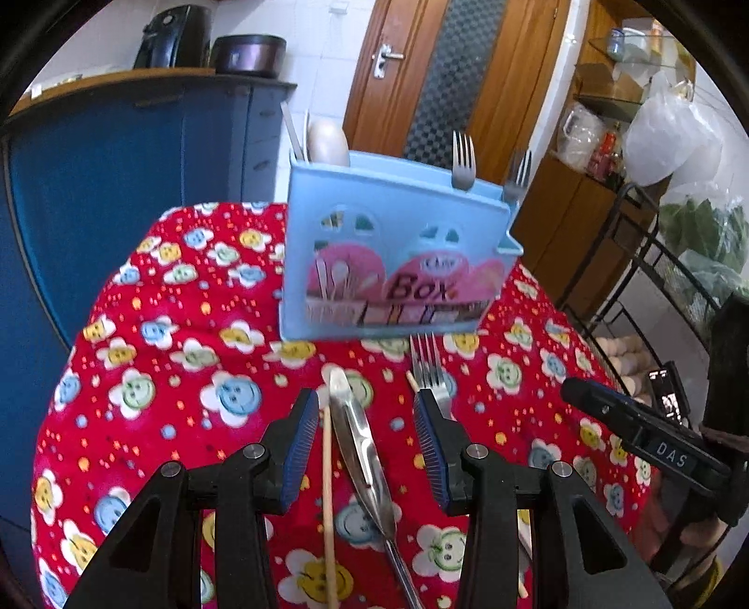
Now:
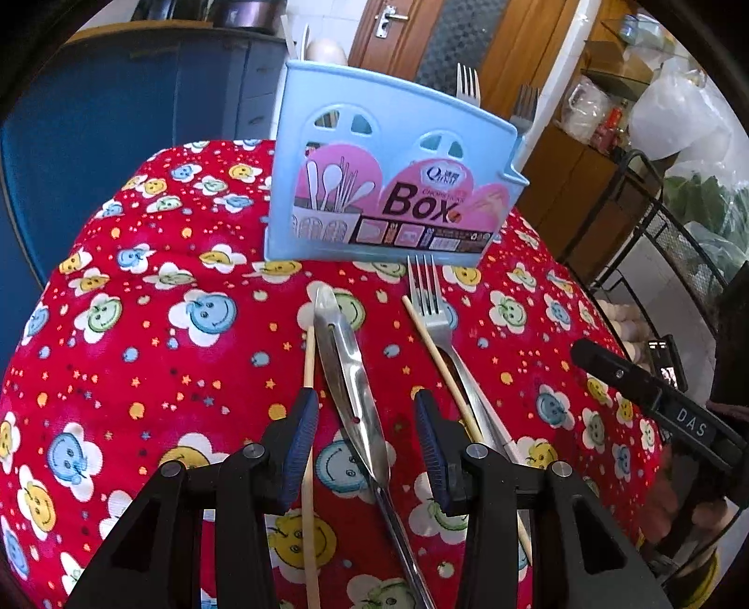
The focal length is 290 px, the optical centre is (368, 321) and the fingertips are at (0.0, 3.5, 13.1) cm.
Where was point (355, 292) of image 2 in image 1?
[364, 373]
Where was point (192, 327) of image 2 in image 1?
[223, 409]
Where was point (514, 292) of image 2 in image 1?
[511, 353]
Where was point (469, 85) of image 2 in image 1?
[465, 155]
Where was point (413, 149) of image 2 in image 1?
[412, 241]
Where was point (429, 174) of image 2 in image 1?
[428, 263]
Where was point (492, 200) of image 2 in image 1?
[488, 272]
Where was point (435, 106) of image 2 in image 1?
[431, 201]
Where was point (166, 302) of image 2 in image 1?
[196, 384]
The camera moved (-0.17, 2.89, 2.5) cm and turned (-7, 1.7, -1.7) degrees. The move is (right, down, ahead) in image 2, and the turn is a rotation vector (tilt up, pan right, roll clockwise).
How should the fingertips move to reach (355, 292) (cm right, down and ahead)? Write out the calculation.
Same point in image 1: (364, 373)
Lens distortion: small
With the camera's turn undone = (364, 373) rotated by (7, -1.7, 1.7) degrees = (354, 337)
Shift in y = 337 - 292 = 45 px
Pixels from centre = 337 - 321 = 16 px
Depth = (focal length × move down - pixels from centre × move ahead) / shift = (290 × 2.89 - 16 × 2.5) / 45 = (838.1 - 40) / 45 = 798.1 / 45 = 17.7 cm
Right of the camera = (x - centre x) × depth / focal length = (355 - 368) × 17.7 / 290 = -0.8 cm
Down from the camera = (y - centre y) × depth / focal length = (292 - 321) × 17.7 / 290 = -1.8 cm
From the fingertips = (right, down, depth) - fingertips = (-0.8, -1.8, 17.7) - (0.0, 3.5, 13.1) = (-0.8, -5.3, 4.6) cm
Between the fingers? no
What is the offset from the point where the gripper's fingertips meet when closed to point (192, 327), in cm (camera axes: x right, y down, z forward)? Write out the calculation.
Same point in image 1: (223, 409)
Lens distortion: too large to triangulate
Depth ≈ 13.3 cm
Right of the camera ≈ -9.3 cm
Down from the camera ≈ 0.3 cm
From the fingertips = (right, down, depth) - fingertips = (-9.3, 0.3, 13.3) - (0.0, 3.5, 13.1) = (-9.3, -3.2, 0.2) cm
Between the fingers? no
